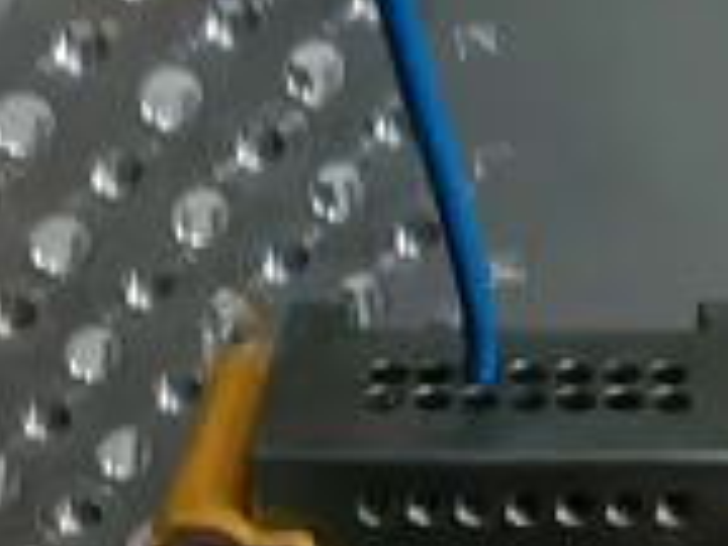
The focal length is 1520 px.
Question: Can you tell how far the point at (558, 523) is from the camera in m? Return JSON.
Answer: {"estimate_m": 0.113}

Question: In this image, which is closer: the point at (27, 295) or the point at (604, 477)? Return JSON.
Answer: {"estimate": "point at (604, 477)"}

Question: What depth does the camera see the point at (573, 533) at in m? Return JSON.
Answer: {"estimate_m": 0.114}

Question: What depth does the camera see the point at (381, 149) at in m? Return JSON.
Answer: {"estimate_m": 0.218}

